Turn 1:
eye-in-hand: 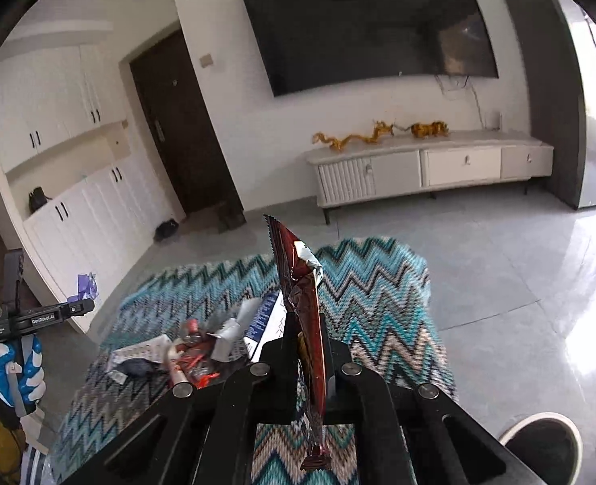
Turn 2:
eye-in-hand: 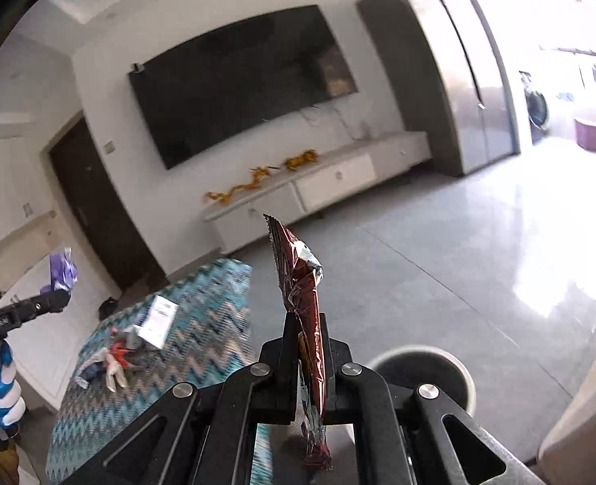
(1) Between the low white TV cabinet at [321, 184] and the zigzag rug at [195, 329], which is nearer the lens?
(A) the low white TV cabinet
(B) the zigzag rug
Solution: B
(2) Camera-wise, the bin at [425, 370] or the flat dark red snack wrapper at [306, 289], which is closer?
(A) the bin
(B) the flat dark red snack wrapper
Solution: B
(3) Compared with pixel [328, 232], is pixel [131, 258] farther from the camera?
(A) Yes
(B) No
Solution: A
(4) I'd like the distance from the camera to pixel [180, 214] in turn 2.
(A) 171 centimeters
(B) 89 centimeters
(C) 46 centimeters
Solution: A
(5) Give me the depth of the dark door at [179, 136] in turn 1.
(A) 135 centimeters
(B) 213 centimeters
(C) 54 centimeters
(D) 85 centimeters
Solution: B
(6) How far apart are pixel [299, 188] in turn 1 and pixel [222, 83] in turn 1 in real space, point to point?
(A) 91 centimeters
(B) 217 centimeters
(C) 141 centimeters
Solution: A
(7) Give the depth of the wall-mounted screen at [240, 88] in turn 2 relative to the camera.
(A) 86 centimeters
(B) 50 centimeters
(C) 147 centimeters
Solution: C
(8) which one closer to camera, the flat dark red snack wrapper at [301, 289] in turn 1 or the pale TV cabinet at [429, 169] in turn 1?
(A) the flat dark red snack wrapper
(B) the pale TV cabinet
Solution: A
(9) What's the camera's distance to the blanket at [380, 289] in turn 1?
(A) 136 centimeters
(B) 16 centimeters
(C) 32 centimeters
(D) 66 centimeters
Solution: C
